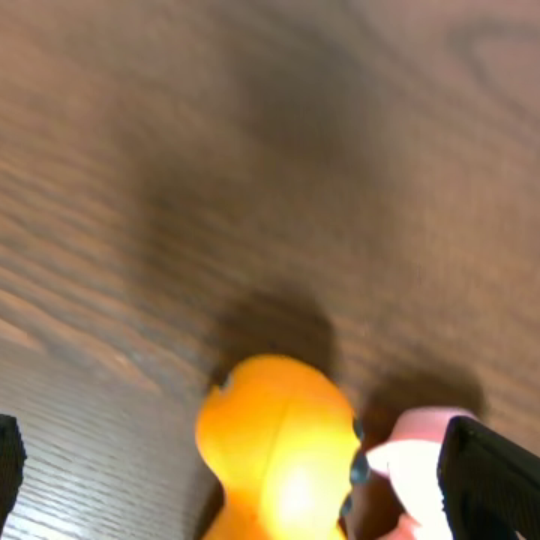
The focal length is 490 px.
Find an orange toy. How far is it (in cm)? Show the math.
Location: (276, 426)
Endpoints: (198, 447), (359, 447)
Apparent size = 359 - 198 = 161 px
Actual size ≈ 6.6 cm
Distance from the camera = focal length · actual size / apparent size = 490 · 6.6 / 161 = 20.1 cm
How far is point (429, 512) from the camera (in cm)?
20.8
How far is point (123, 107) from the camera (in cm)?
25.5
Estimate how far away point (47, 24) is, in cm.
25.5
